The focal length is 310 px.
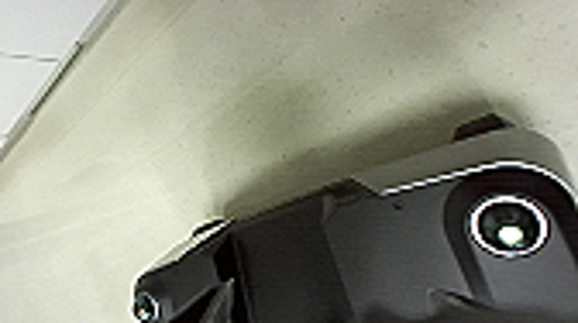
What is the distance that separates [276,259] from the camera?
45.7cm

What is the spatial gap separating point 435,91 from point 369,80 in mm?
114

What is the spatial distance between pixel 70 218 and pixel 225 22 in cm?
96.0

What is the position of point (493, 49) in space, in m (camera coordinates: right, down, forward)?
(0.321, -0.176, 0.486)

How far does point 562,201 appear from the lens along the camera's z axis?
25.6 centimetres

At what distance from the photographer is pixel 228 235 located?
1.655ft

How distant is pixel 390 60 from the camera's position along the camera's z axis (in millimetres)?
559

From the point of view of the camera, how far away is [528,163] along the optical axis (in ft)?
0.873

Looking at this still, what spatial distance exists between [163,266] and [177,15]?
59.3 cm

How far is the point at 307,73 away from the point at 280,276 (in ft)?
1.293

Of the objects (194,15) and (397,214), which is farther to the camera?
(194,15)

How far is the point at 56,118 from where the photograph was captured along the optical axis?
1.100 m

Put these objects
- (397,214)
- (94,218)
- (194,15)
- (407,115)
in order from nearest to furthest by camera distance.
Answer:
(397,214), (407,115), (194,15), (94,218)

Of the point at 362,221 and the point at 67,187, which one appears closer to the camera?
the point at 362,221

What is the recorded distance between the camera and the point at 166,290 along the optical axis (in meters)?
0.520

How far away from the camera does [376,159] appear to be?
59.4 centimetres

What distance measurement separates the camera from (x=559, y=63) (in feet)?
1.478

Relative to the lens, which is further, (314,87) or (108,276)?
(108,276)

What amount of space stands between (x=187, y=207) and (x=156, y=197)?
122mm

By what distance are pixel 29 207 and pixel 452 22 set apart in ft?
5.337

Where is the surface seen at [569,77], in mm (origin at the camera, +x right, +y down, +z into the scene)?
(405, -122, 447)

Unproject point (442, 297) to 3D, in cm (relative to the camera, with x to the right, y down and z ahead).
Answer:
(5.7, 5.1, 11.5)

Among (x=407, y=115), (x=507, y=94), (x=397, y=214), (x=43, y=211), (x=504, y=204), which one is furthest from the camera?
(x=43, y=211)
